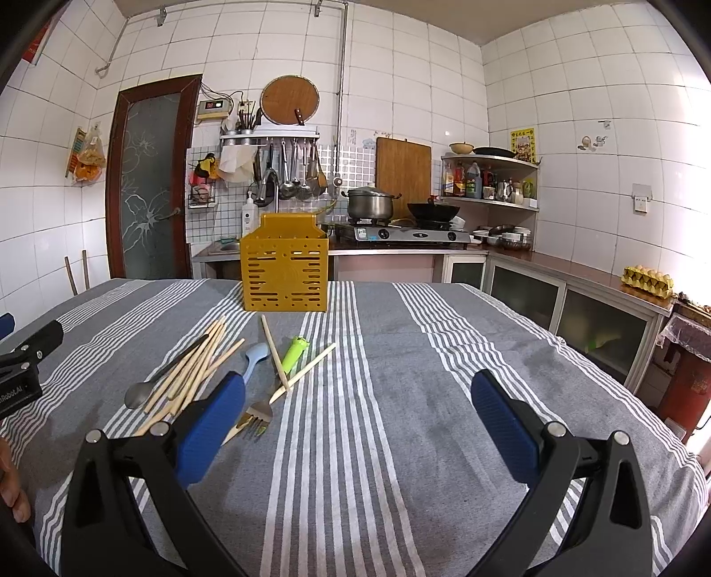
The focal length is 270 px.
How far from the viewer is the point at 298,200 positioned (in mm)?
1549

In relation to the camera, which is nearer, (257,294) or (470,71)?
(257,294)

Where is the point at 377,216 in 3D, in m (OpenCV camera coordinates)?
(0.109, -0.388, 1.371)

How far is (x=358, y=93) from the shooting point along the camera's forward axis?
1.505m

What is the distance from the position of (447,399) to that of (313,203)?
5.067 ft

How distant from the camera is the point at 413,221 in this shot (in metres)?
1.626

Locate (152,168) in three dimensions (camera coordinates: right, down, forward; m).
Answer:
(-1.282, -0.775, 1.234)

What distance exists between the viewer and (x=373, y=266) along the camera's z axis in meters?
1.316

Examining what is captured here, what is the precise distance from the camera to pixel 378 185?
1.713m

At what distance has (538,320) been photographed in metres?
1.185

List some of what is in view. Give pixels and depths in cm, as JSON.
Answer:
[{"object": "light blue spoon", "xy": [254, 356], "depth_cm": 30.3}, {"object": "yellow slotted utensil holder", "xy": [284, 272], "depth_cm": 45.4}, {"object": "metal spoon", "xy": [138, 393], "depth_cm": 20.4}, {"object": "green-handled fork", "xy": [294, 352], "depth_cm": 31.8}]

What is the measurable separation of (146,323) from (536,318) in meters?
1.545

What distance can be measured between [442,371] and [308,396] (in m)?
0.152

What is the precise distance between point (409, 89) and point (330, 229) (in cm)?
125.9

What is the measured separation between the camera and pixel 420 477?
6.27 inches

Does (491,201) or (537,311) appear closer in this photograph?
(537,311)

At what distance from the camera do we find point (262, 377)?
277 mm

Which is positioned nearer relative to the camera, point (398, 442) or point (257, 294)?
point (398, 442)
